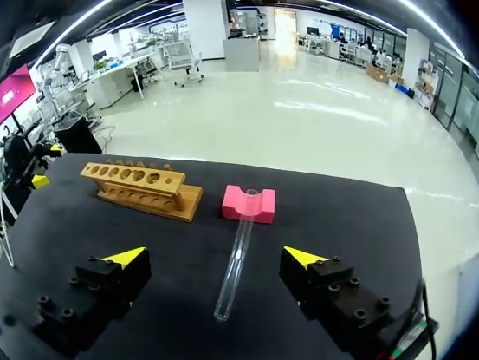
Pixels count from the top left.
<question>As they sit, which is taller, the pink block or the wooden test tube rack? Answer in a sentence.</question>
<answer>The wooden test tube rack is taller.</answer>
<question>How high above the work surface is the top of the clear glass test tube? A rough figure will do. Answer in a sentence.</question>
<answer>Its top is 26 millimetres up.</answer>
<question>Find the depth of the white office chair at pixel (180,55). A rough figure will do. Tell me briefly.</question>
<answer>2578 millimetres, roughly.</answer>
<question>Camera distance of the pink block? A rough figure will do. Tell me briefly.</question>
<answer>About 277 millimetres.</answer>
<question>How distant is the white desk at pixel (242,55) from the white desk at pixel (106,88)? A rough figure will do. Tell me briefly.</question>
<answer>2818 millimetres or so.</answer>
